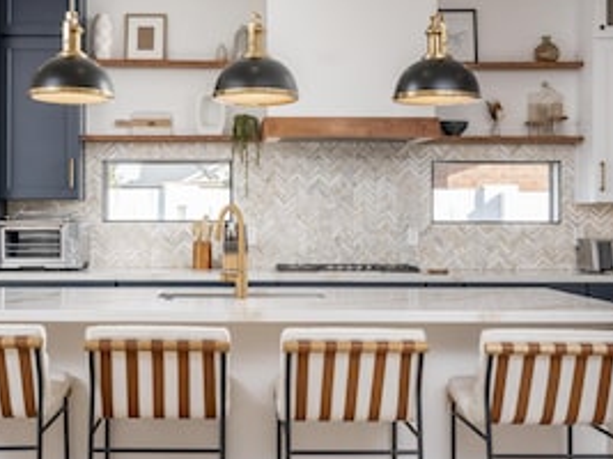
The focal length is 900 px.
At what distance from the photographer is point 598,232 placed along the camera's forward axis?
6136 mm

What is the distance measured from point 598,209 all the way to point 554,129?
2.03 ft

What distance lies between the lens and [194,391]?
2.97 meters

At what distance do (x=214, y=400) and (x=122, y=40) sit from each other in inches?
138

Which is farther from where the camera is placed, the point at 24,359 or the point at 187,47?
the point at 187,47

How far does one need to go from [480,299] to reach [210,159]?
9.00 feet

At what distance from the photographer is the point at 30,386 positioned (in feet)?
9.63

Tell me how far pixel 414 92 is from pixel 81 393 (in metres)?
1.71

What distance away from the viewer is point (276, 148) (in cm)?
593

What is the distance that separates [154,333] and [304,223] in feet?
10.1

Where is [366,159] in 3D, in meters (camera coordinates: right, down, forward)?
(0.39, -0.46, 5.97)

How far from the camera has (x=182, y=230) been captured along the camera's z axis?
19.4 feet

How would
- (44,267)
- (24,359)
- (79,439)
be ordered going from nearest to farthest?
(24,359) → (79,439) → (44,267)

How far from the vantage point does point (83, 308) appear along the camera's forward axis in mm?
3201

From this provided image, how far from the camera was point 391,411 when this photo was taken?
304 cm

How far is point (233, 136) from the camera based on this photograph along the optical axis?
5.67m

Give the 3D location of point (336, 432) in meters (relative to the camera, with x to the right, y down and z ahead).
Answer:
(0.11, 0.78, 3.48)

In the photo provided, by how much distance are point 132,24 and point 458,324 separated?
11.0ft

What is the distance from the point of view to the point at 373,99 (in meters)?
5.28

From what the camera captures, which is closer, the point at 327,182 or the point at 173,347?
the point at 173,347

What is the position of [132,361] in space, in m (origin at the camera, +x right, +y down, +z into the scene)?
(-0.57, 0.43, 2.92)

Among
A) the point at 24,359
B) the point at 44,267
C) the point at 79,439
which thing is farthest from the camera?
the point at 44,267
